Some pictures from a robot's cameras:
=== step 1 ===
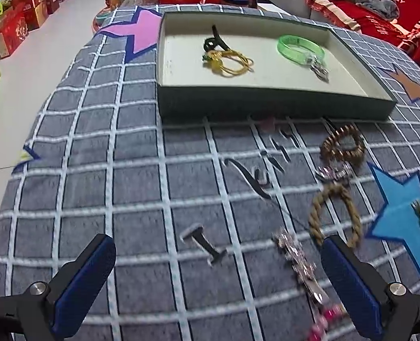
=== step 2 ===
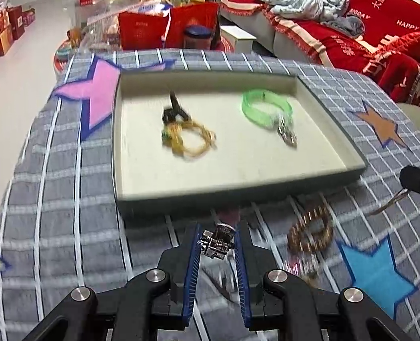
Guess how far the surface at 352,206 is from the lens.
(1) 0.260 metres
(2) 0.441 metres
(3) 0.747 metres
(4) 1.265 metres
(1) 0.260 metres
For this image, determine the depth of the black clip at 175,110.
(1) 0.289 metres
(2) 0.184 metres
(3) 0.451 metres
(1) 0.289 metres
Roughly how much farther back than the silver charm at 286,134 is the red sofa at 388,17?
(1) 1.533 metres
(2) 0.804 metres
(2) 0.804 metres
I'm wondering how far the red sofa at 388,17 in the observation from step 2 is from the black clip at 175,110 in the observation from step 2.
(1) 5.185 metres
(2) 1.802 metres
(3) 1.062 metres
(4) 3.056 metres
(2) 1.802 metres
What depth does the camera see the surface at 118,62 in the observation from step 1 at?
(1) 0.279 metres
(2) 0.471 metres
(1) 0.279 metres
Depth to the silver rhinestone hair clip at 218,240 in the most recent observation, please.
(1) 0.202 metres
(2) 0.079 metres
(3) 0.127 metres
(3) 0.127 metres
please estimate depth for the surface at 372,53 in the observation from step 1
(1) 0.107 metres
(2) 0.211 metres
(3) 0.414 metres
(3) 0.414 metres
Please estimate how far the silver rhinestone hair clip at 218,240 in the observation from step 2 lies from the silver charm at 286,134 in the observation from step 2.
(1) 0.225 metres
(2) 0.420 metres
(1) 0.225 metres
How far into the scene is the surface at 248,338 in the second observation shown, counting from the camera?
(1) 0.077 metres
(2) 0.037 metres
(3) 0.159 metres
(3) 0.159 metres
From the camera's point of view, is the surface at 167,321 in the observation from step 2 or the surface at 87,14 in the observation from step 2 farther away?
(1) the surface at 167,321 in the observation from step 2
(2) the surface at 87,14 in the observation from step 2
(2) the surface at 87,14 in the observation from step 2
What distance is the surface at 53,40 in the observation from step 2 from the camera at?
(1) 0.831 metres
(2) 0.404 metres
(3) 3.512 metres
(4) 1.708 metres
(4) 1.708 metres
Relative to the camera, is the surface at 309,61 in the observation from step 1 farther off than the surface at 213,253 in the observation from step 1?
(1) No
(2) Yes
(2) Yes
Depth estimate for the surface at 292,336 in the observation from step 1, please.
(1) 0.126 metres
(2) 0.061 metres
(1) 0.126 metres
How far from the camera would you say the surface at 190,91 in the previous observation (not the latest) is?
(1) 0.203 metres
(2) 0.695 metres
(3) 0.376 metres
(1) 0.203 metres
